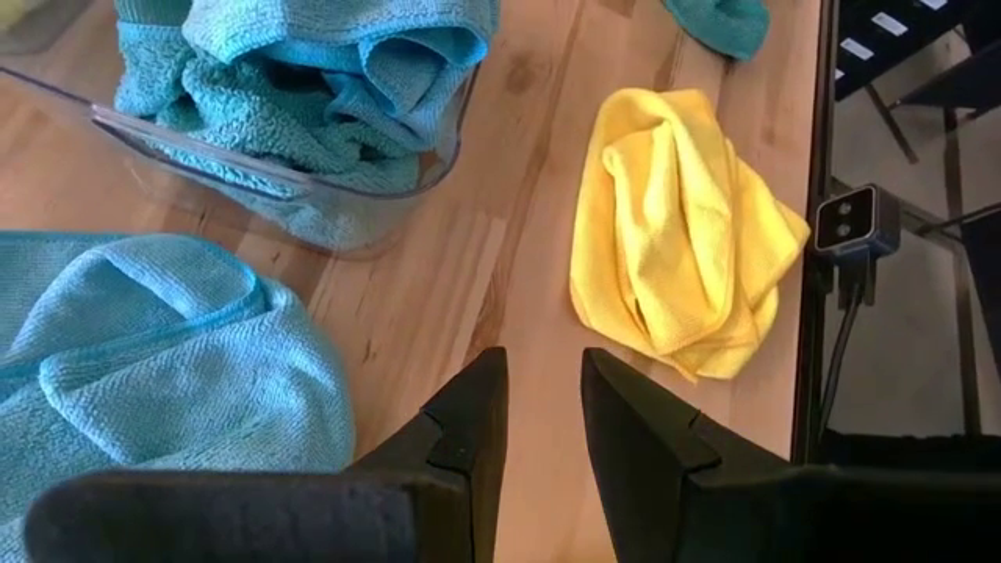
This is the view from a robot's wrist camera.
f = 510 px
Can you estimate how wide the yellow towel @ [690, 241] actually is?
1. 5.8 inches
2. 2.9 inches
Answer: 1.
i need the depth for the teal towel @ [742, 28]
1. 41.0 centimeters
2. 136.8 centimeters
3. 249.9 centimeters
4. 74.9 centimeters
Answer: 1.
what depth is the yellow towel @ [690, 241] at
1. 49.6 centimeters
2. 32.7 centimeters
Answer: 2.
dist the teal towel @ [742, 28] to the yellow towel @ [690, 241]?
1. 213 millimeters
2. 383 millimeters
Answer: 1.
